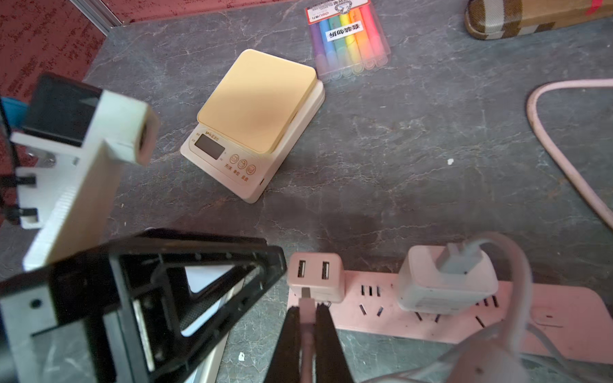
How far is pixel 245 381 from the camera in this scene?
0.220 meters

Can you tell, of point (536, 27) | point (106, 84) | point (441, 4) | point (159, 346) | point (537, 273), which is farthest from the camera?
point (106, 84)

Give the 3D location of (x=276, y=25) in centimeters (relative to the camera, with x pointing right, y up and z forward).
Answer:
(-5.0, 26.0, 38.4)

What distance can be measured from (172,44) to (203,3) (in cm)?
11.0

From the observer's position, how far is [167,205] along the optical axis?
0.309 meters

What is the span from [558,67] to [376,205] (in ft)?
0.806

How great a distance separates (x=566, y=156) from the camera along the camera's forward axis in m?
0.227

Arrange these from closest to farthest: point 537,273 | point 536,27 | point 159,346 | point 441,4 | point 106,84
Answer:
point 159,346 → point 537,273 → point 536,27 → point 441,4 → point 106,84

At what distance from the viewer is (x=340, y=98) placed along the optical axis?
0.307 m

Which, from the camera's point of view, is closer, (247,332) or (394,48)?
(247,332)

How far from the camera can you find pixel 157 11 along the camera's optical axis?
0.494 metres

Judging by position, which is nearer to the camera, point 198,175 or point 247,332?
point 247,332

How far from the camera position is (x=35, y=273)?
0.079 metres

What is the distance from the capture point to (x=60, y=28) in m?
0.452

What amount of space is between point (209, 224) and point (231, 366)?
0.474 ft

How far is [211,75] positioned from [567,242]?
0.477 metres

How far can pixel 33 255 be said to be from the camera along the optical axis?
0.300 ft

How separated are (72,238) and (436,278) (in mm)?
194

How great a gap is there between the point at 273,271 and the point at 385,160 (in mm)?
188

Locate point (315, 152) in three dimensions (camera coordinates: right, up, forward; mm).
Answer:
(11, 46, 288)

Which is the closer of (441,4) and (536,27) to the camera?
(536,27)

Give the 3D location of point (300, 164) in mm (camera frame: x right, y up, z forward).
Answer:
(-8, 31, 286)

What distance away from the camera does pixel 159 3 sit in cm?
47.8
